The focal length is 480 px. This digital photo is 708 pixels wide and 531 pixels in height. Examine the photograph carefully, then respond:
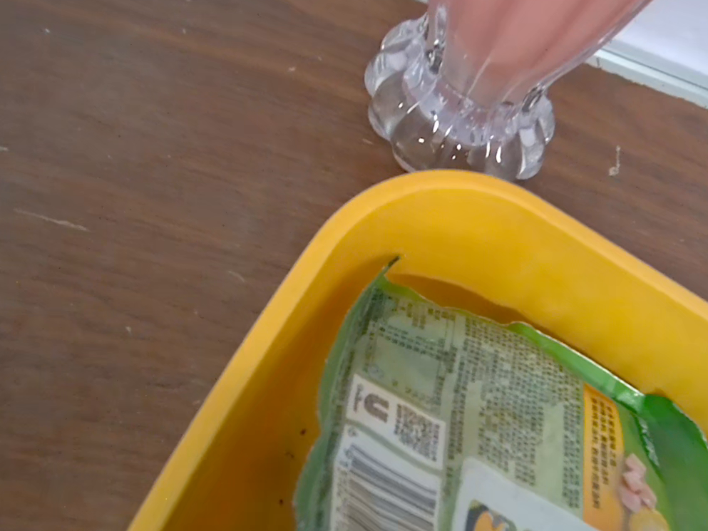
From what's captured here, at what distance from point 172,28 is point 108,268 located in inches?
4.45

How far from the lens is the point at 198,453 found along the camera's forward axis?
109mm

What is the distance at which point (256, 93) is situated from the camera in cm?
22.7

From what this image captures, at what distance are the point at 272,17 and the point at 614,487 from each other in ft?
0.789

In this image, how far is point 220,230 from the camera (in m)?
0.197

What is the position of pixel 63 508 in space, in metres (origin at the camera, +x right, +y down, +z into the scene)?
(-0.088, 0.070, 0.151)

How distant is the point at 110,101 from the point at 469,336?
171 millimetres

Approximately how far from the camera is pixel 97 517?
152 mm

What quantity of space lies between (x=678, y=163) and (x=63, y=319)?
31.5 centimetres

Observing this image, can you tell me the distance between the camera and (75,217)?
0.618 feet

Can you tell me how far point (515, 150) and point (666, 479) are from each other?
0.140 meters

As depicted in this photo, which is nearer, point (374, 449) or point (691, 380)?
point (374, 449)

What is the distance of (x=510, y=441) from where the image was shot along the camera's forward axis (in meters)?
0.136

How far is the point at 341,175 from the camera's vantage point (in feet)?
0.715

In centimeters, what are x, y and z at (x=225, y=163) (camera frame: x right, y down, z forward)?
(-5.2, -3.9, 20.9)

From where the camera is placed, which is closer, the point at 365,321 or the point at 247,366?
the point at 247,366

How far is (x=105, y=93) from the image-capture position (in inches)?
8.34

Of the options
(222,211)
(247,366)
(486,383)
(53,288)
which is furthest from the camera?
(222,211)

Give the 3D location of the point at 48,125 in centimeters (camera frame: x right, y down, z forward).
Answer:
(-11.7, -5.0, 20.1)

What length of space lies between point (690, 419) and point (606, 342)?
42mm

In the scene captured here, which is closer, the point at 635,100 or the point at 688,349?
the point at 688,349

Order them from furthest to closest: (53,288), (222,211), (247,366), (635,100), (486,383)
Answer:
(635,100) > (222,211) > (53,288) > (486,383) > (247,366)

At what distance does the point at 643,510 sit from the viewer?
13.5cm
